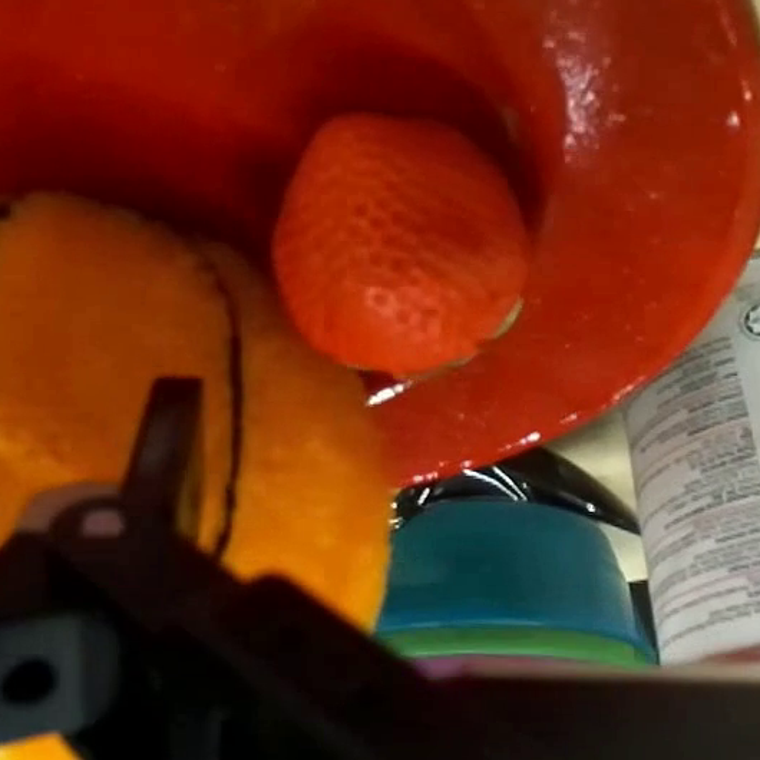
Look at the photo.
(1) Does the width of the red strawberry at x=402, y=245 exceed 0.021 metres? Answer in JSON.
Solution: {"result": true}
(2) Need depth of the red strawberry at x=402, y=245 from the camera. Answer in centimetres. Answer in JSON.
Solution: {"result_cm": 16.0}
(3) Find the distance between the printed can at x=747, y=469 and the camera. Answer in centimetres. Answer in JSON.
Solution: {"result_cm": 20.2}
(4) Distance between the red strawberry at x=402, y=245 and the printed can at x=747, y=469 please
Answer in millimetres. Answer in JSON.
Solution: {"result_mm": 91}
